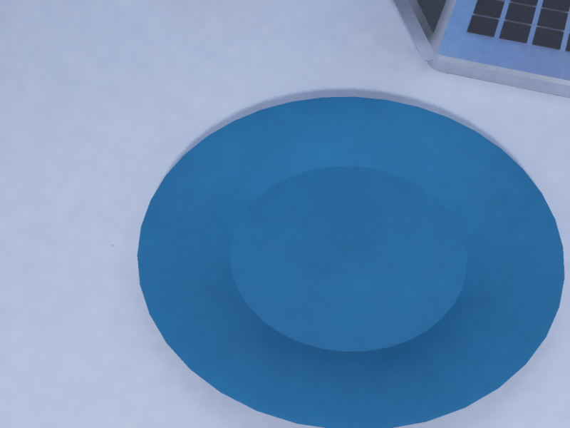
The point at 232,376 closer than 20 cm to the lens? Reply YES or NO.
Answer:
NO
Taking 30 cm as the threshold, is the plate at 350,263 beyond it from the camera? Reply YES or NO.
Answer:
YES
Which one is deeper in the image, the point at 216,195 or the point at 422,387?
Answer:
the point at 216,195
